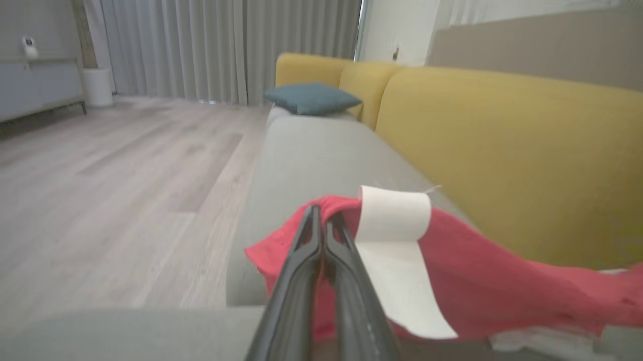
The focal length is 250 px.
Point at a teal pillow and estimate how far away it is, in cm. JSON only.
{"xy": [309, 99], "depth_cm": 142.7}
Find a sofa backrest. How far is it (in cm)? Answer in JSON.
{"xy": [525, 142], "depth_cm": 51.6}
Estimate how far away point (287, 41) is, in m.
3.071
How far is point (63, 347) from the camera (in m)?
0.233
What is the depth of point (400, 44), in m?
1.860
